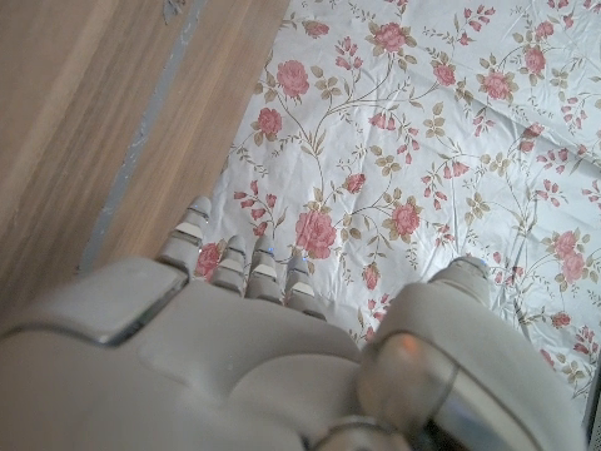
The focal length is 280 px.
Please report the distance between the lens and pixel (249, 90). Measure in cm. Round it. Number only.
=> 49
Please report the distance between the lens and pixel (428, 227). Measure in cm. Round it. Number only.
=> 55
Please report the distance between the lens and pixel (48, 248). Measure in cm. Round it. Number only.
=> 17
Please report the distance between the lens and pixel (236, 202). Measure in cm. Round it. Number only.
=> 51
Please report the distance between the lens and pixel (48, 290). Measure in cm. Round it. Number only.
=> 18
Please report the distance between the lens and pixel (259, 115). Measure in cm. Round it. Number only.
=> 53
